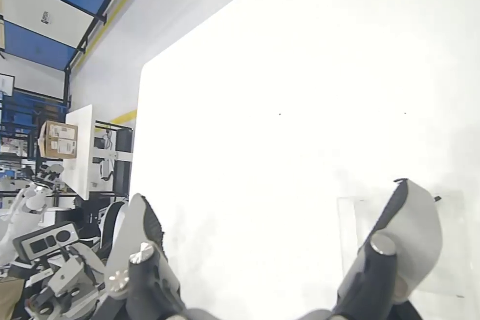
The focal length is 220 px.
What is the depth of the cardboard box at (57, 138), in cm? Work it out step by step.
True size ≈ 23.5 cm
Edges: (56, 157), (58, 122)
Size in pixels = sqrt((58 - 56)^2 + (157 - 122)^2) = 35 px
Depth = focal length * true size / size in pixels = 220 * 23.5 / 35 = 147.7 cm
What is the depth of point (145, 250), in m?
0.08
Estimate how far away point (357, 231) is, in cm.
24.0
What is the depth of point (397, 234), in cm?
7.6
